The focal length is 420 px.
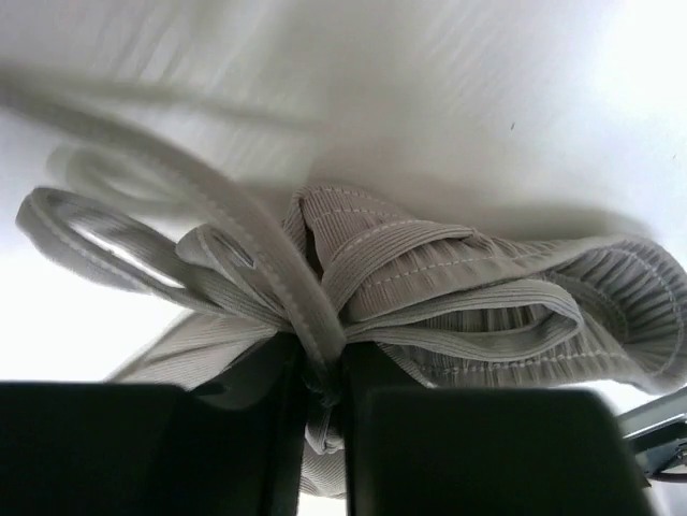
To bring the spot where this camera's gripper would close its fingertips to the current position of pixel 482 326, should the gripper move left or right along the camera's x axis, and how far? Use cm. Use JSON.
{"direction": "right", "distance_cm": 5.1}

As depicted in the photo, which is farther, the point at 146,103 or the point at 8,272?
the point at 8,272

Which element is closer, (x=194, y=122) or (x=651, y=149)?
(x=194, y=122)

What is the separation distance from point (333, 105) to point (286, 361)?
0.203 feet

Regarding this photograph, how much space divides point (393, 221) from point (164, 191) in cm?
6.1

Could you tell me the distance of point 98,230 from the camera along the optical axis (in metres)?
0.11

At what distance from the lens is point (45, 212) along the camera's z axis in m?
0.10

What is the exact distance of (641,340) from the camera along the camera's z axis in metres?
0.16

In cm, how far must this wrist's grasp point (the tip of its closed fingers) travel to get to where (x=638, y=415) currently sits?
27.4

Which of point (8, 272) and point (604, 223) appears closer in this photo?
point (8, 272)

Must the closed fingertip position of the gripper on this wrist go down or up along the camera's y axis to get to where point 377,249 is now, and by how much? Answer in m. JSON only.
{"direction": "up", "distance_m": 0.020}

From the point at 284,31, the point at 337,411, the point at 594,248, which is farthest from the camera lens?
the point at 594,248

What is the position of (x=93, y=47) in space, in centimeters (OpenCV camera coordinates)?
(-5.2, -4.5, 8.7)

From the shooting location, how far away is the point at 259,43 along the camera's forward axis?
9.1 cm

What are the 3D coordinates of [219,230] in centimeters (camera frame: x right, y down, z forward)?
(-3.2, -0.9, 10.9)

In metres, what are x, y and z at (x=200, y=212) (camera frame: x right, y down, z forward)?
(-0.037, -0.013, 0.108)

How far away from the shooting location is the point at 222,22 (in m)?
0.09

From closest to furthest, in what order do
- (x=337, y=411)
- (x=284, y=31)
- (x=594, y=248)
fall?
1. (x=284, y=31)
2. (x=337, y=411)
3. (x=594, y=248)

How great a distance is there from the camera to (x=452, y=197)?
0.13 meters

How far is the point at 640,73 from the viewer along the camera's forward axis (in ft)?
0.35

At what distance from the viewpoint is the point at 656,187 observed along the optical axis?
135 mm

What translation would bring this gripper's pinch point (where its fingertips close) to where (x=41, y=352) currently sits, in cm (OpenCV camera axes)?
(-10.3, 1.5, 0.0)

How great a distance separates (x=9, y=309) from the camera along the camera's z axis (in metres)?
0.13

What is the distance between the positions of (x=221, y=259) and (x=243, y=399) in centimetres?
5.0

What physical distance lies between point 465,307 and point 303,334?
0.156ft

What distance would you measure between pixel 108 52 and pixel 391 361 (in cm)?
9.0

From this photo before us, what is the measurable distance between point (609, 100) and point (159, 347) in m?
0.16
